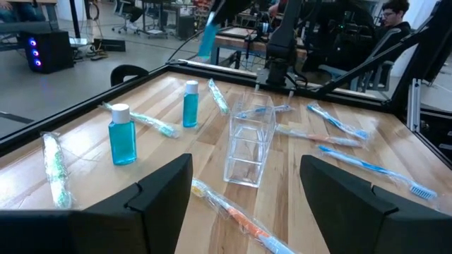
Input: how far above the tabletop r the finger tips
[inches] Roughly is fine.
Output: Approx. 6 in.
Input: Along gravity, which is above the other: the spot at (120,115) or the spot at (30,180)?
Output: The spot at (120,115).
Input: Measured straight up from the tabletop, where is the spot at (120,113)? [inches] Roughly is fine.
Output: Approx. 3 in.
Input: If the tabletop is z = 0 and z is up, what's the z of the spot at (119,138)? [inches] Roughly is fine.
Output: Approx. 2 in.
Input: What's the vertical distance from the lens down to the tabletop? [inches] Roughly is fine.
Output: Approx. 9 in.
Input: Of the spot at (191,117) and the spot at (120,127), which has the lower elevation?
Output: The spot at (191,117).
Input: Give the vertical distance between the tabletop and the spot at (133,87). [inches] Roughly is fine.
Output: Approx. 0 in.
